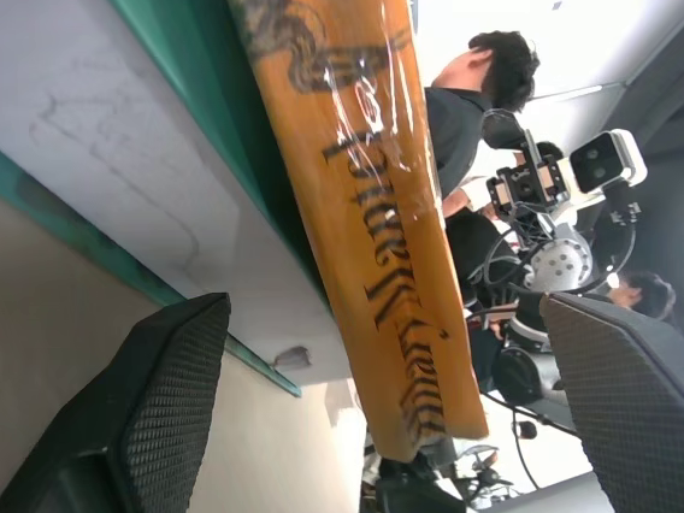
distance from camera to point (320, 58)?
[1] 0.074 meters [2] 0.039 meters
[1] 0.074 meters
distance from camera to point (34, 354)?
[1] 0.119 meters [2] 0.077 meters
[2] 0.077 meters
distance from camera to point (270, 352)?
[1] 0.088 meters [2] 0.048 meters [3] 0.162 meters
[3] 0.162 meters
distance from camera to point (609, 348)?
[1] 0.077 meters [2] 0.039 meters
[1] 0.077 meters
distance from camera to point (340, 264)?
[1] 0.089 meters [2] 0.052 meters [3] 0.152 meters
[1] 0.089 meters
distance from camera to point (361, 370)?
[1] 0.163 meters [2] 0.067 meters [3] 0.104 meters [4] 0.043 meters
[3] 0.104 meters
